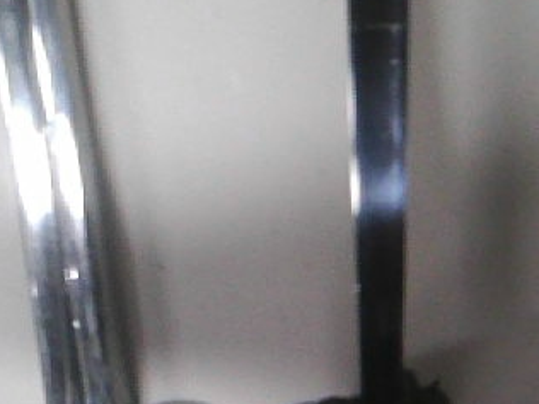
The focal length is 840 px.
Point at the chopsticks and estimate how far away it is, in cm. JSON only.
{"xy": [52, 266], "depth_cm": 12.5}
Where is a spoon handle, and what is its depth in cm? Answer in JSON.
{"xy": [379, 149], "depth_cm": 10.2}
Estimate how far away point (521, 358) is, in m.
0.127
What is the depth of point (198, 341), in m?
0.129
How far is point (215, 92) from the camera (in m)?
0.115
